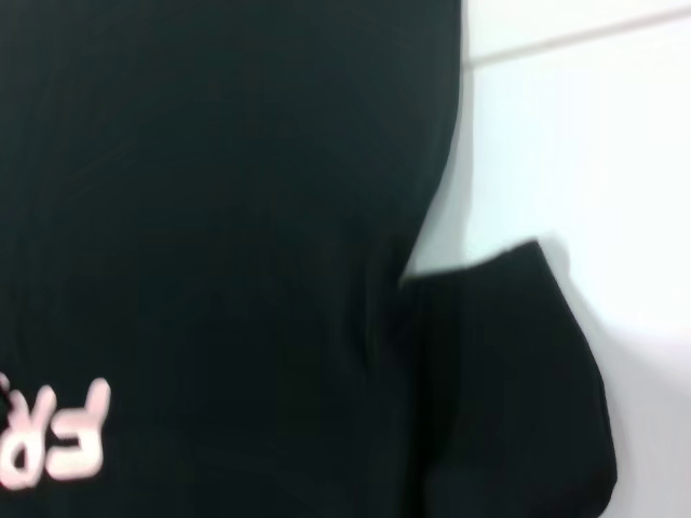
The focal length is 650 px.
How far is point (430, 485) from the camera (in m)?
0.256
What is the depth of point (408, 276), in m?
0.294
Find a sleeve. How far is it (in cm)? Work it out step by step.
Pixel: (516, 445)
Endpoints: (421, 390), (601, 377)
Size in pixels = √((601 - 421)² + (390 - 377)²) = 180 px
True size ≈ 6.9 cm
Distance = focal length · true size / size in pixels = 650 · 6.9 / 180 = 24.9 cm
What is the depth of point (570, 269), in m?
0.266
